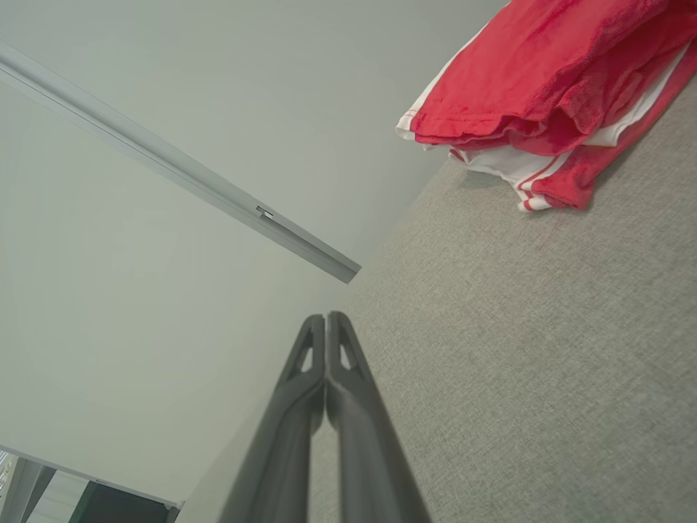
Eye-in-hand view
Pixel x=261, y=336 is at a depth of 85.8 centimetres.
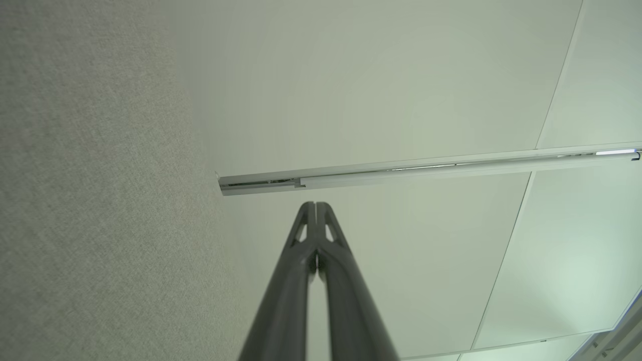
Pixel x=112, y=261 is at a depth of 17.7 centimetres.
